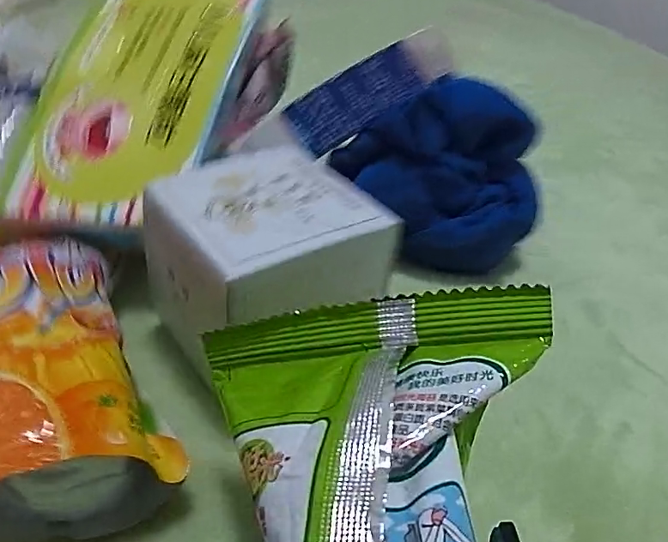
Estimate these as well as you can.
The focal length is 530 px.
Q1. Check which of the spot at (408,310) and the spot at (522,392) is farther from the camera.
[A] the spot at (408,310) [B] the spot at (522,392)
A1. B

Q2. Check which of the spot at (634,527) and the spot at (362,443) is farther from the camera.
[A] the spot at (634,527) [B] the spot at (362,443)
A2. A

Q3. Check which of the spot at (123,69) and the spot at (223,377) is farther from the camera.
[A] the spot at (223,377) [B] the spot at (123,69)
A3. B

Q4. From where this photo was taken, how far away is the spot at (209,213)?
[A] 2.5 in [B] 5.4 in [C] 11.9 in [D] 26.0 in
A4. B

